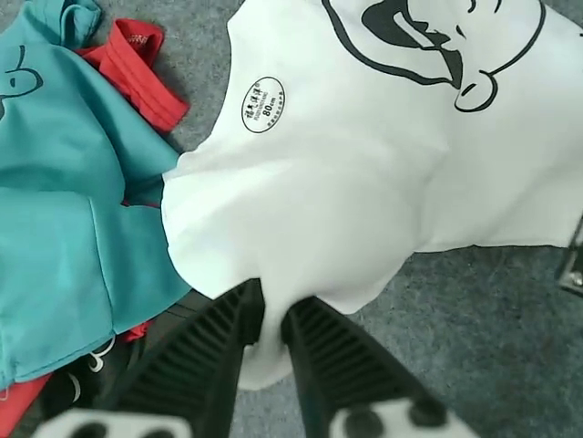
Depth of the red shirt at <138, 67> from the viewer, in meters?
about 0.256 m
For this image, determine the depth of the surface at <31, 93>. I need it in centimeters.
about 23.3 cm
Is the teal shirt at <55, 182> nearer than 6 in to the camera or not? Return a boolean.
false
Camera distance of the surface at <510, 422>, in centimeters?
about 24.7 cm
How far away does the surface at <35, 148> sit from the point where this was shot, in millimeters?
about 235 mm
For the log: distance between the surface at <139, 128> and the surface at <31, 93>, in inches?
about 2.4 in
